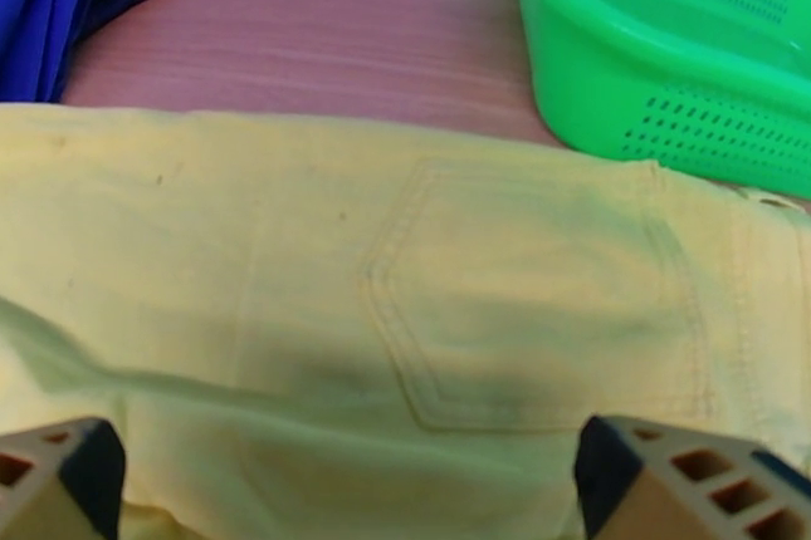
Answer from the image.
1. Based on this photo, does the end effector appear right of the back pocket?
no
2. To get the green basket @ (683, 25) to the back pocket, which way does it have to go in the frame: down or up?
down
3. is the green basket @ (683, 25) on the right of the claw?
yes
4. The back pocket is fixed in place. Closer to the camera or farther from it: which way does the green basket @ (683, 25) have to go to reach it?
closer
